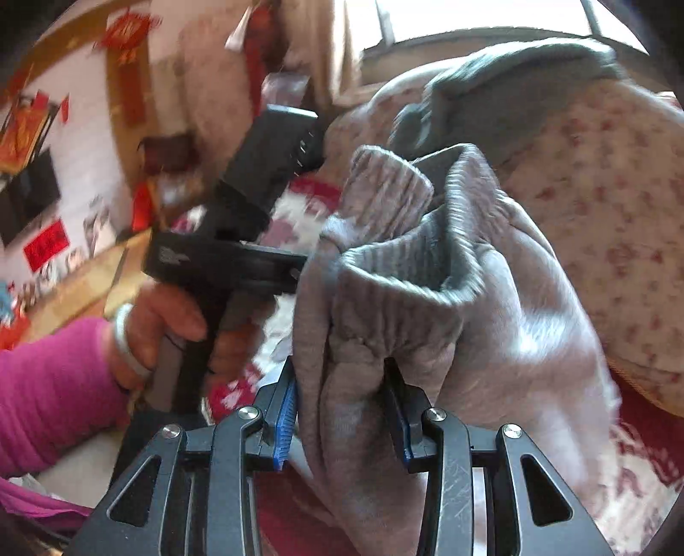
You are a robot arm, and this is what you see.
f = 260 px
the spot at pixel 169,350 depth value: 12.8 centimeters
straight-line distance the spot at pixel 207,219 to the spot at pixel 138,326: 7.3 centimeters
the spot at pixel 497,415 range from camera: 10.0 centimeters
